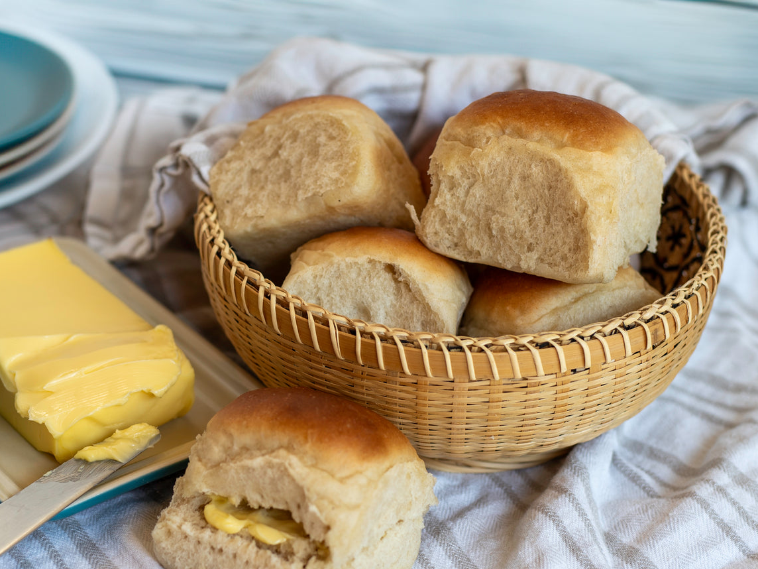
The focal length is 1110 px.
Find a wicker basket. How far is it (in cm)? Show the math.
Position in the image: (483, 372)
Edge pixels: (246, 361), (698, 337)
Size in pixels = √((698 - 246)² + (361 - 337)²) = 453 px
True size ≈ 16.4 cm
Depth = focal length · true size / size in pixels = 1110 · 16.4 / 453 = 40.2 cm
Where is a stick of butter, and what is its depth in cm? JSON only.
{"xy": [59, 349], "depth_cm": 42.4}
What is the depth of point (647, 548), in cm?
40.5
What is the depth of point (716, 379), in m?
0.501
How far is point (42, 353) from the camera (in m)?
0.421
